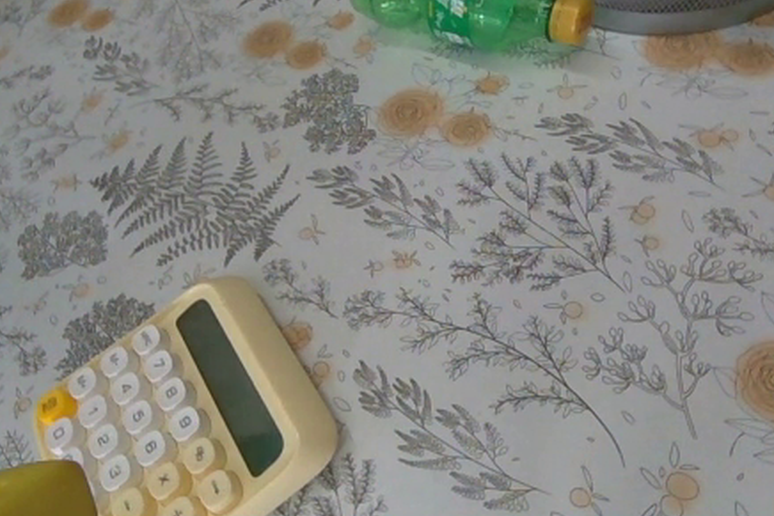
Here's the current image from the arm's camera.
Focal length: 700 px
**Question:** With pixel columns counted from the left edge, is the centre column minus the calculator's column negative or positive?
**Answer:** positive

**Question:** Relative to the gripper in the camera image, which side does the calculator leave unoccupied, right or left?
**Answer:** right

